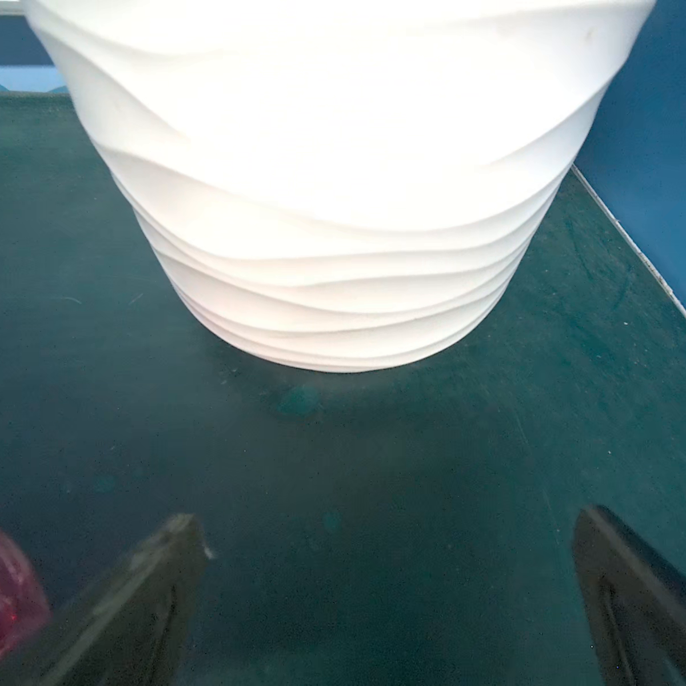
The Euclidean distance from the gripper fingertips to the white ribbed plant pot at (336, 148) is 9.0 centimeters.
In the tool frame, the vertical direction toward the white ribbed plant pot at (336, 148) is up.
